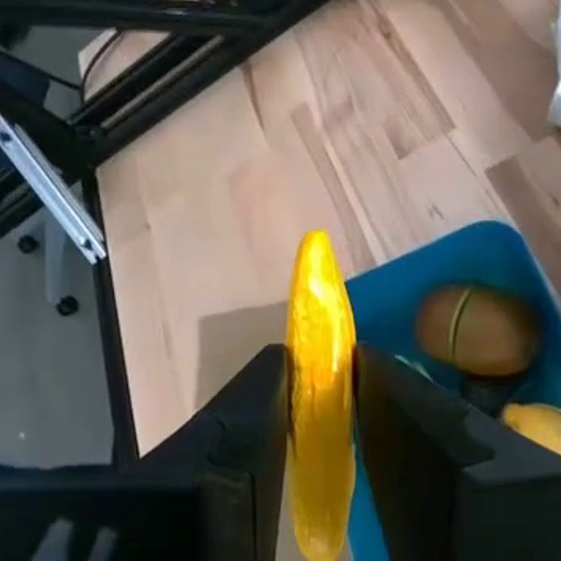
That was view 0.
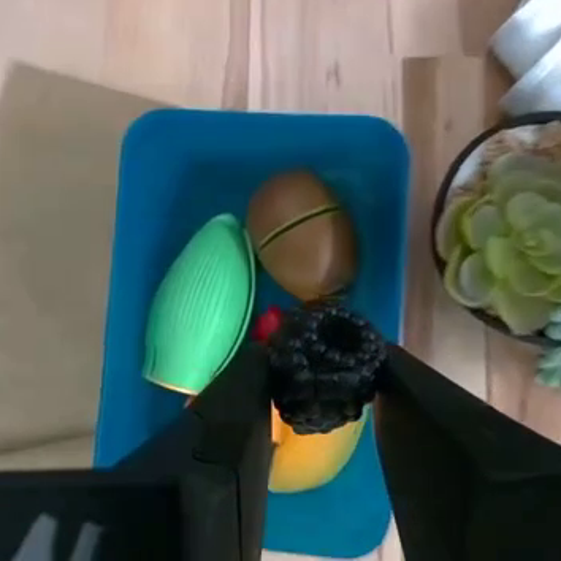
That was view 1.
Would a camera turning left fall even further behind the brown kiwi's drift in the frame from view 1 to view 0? Yes.
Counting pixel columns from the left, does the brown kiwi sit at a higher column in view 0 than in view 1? Yes.
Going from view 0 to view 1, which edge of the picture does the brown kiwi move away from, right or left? Right.
